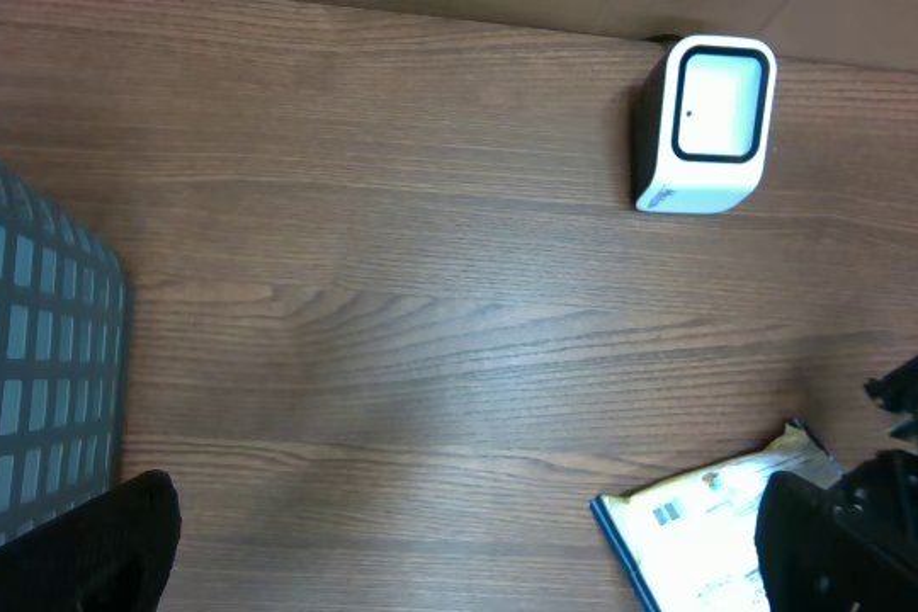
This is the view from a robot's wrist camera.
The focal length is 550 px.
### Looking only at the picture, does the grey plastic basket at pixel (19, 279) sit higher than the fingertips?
Yes

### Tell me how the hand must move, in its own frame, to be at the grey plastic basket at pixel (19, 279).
Left by 21.6cm, down by 3.4cm, forward by 17.6cm

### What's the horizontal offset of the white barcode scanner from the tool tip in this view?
Right by 18.5cm

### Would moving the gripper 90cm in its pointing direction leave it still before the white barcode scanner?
No

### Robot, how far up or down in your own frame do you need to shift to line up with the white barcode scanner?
Up by 2.5cm

